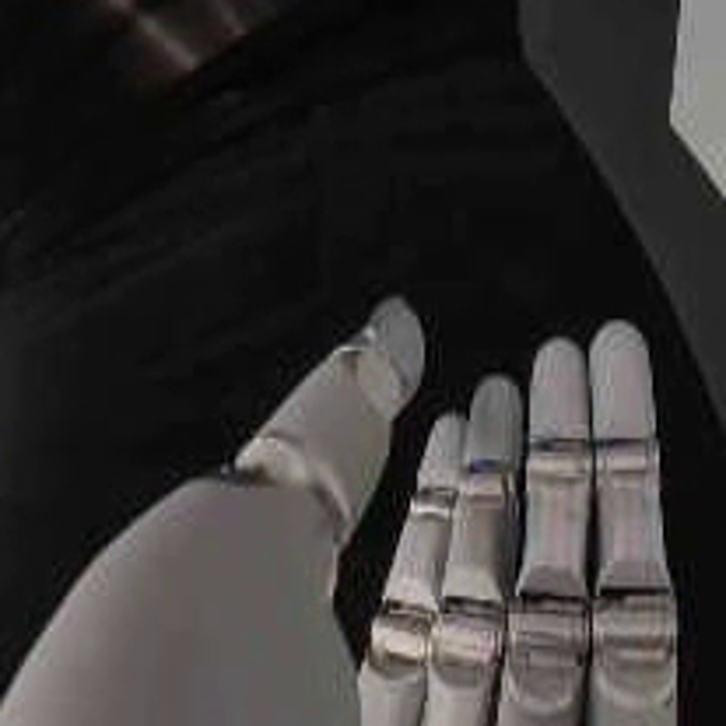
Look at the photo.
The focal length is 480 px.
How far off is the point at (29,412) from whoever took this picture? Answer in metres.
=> ~1.080 metres.
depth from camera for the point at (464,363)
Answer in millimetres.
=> ~756 millimetres.
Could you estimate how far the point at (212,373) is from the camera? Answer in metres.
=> ~0.908 metres.
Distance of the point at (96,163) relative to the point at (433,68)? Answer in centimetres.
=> ~92.2 centimetres.
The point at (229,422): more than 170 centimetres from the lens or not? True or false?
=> False.
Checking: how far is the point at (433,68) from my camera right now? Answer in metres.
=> ~1.145 metres.
